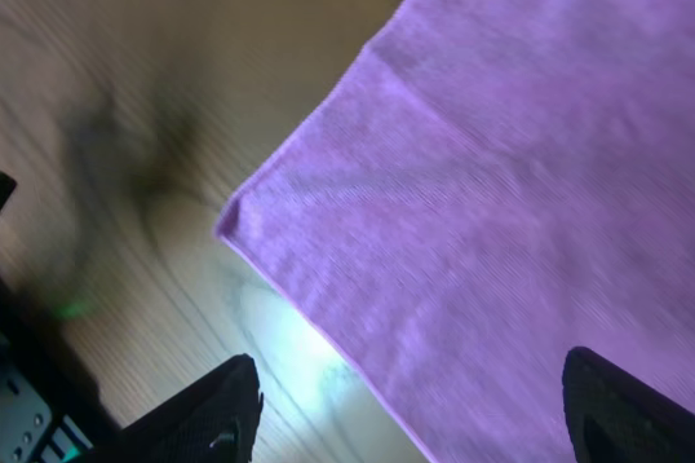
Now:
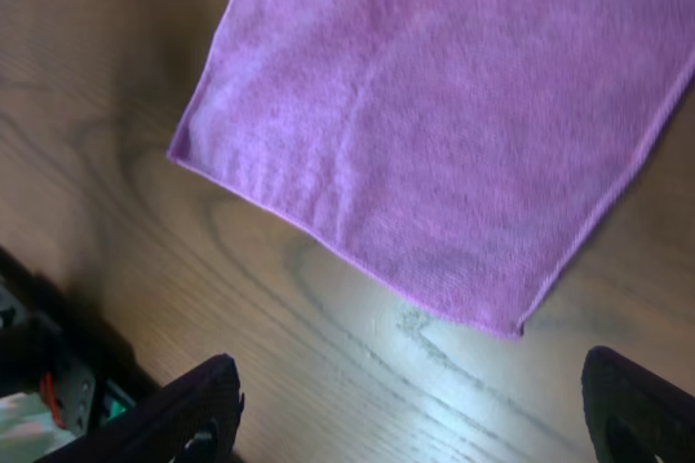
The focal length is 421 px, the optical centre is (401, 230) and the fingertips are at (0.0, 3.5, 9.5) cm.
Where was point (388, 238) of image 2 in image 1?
[436, 411]
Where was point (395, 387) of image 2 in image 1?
out of view
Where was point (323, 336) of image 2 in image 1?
out of view
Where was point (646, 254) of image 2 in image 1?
out of view
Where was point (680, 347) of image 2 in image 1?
out of view
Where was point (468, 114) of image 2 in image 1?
[549, 345]
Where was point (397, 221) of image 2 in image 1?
[450, 401]
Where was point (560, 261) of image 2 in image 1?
out of view
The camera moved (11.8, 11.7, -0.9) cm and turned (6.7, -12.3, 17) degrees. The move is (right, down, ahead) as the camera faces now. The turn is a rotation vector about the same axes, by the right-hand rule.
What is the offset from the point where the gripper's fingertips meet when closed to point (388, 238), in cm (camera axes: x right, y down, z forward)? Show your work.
Match in image 1: (436, 411)
Lens distortion: small
With the camera's turn undone = (436, 411) rotated by (-6.7, 12.3, -17) degrees = (601, 450)
Shift in x = 601 - 388 = 213 px
Pixels from centre = 601 - 401 = 200 px
Depth = (focal length · move right - pixels from centre · move ahead) / shift = (421 · 11.8 - 200 · (-0.9)) / 213 = (4967.8 - (-180)) / 213 = 5147.8 / 213 = 24.2 cm
Right of the camera = (x - centre x) · depth / focal length = (388 - 401) · 24.2 / 421 = -0.7 cm
Down from the camera = (y - centre y) · depth / focal length = (238 - 230) · 24.2 / 421 = 0.5 cm
From the fingertips = (right, down, depth) - fingertips = (-0.7, 0.5, 24.2) - (0.0, 3.5, 9.5) = (-0.7, -3.0, 14.7) cm
Between the fingers? no
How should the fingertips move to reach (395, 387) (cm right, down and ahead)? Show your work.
Match in image 1: out of view, so can't triangulate
Depth by eye ≈ 24.0 cm
Right of the camera = (x - centre x) · depth / focal length = (395 - 401) · 24.0 / 421 = -0.3 cm
Down from the camera = (y - centre y) · depth / focal length = (387 - 230) · 24.0 / 421 = 9.0 cm
From the fingertips = (right, down, depth) - fingertips = (-0.3, 9.0, 24.0) - (0.0, 3.5, 9.5) = (-0.3, 5.5, 14.5) cm
Between the fingers? no
